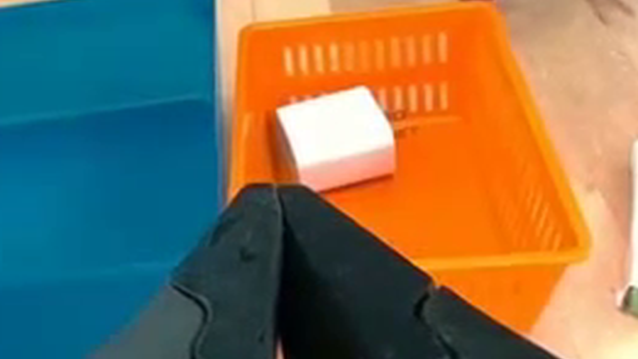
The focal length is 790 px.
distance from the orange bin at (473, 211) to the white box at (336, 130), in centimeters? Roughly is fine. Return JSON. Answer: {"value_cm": 6}
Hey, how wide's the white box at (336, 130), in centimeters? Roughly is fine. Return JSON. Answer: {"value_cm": 5}
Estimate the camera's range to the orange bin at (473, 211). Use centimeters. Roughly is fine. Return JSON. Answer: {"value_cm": 32}
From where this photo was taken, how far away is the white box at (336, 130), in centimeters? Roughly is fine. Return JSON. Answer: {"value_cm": 34}
